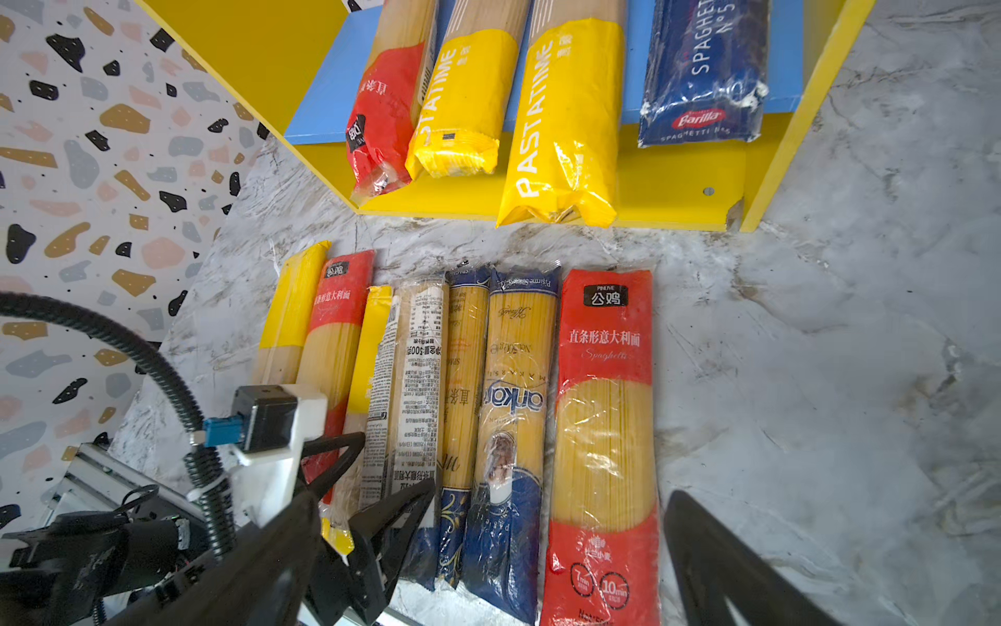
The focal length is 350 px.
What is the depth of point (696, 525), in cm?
8.1
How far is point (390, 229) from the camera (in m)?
0.507
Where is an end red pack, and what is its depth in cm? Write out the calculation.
Pixel: (603, 412)
Edge pixels: (554, 447), (654, 447)
Size in pixels = 654 - 554 = 100 px
Physical size ≈ 8.0 cm
Depth = focal length · physical size / size in pixels = 350 · 8.0 / 100 = 28.0 cm
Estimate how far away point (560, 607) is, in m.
0.261
